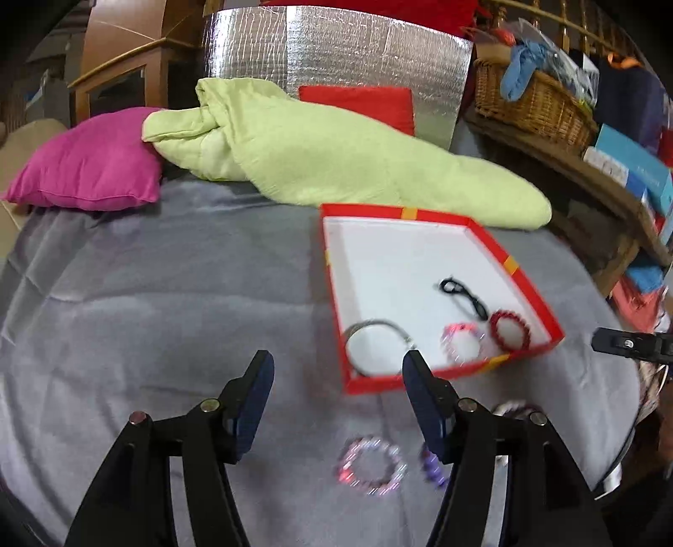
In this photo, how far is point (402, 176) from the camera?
404mm

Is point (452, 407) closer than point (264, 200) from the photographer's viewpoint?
Yes

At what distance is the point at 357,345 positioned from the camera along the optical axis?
22.6cm

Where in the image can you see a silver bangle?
(374, 341)

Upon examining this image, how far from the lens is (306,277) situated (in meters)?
0.294

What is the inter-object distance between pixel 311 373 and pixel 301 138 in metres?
0.337

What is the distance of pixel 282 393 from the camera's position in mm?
189

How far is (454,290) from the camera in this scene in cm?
27.7

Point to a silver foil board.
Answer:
(337, 51)

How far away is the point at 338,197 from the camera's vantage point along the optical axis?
0.411m

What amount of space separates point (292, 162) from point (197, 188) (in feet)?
0.630

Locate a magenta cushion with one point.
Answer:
(93,168)

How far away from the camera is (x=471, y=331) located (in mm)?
244

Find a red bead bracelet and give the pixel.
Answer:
(509, 330)

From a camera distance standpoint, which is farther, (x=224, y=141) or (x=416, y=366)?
(x=224, y=141)

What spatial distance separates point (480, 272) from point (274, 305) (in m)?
0.279

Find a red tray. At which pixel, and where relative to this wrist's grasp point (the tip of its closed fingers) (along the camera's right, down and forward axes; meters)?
(517, 269), offset (0.259, -0.062, 0.170)

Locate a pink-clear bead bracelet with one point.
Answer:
(463, 341)

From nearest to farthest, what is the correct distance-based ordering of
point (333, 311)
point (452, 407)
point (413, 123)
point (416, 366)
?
point (452, 407) < point (416, 366) < point (333, 311) < point (413, 123)

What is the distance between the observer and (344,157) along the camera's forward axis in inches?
14.80

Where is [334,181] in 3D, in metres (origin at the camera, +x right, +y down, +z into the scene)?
(-0.003, -0.176, 0.396)

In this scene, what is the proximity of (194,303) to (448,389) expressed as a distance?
25.0cm

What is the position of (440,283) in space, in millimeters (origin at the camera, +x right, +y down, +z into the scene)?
(126, -7, 296)
